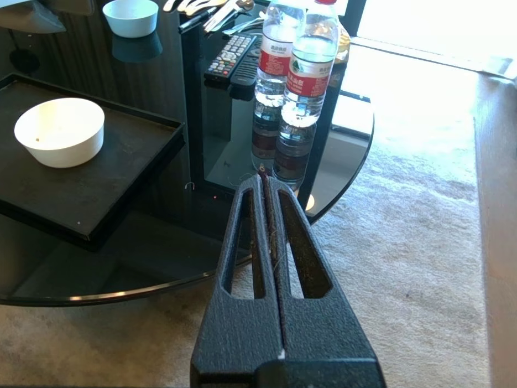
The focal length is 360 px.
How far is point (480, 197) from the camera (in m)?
1.112
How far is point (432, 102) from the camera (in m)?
1.432
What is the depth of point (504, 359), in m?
0.795
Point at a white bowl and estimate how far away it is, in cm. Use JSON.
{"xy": [60, 125], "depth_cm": 54.4}
